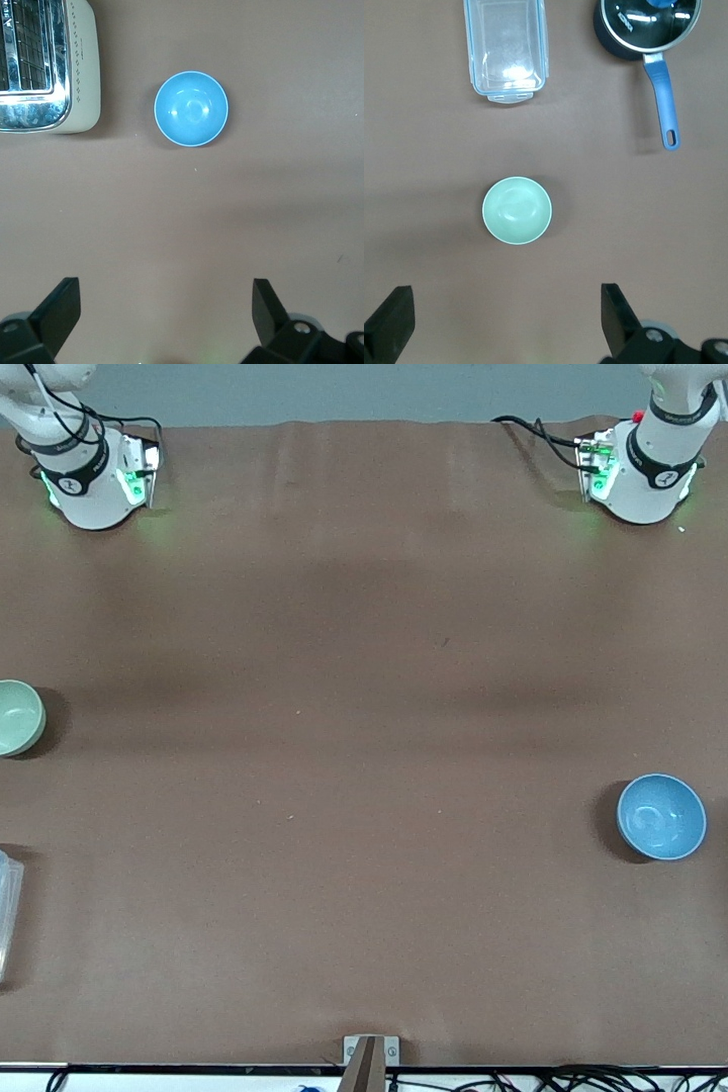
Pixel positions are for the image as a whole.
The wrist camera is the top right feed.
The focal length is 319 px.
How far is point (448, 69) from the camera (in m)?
0.626
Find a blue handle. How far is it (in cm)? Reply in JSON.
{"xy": [661, 93], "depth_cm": 54.7}
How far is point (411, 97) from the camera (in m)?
0.632
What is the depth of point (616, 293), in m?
0.134
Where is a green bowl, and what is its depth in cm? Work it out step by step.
Position in the image: (517, 210)
Edge pixels: (481, 211), (551, 211)
Apparent size = 551 - 481 = 70 px
Physical size ~ 13.8 cm
Depth = focal length * physical size / apparent size = 319 * 13.8 / 70 = 62.9 cm
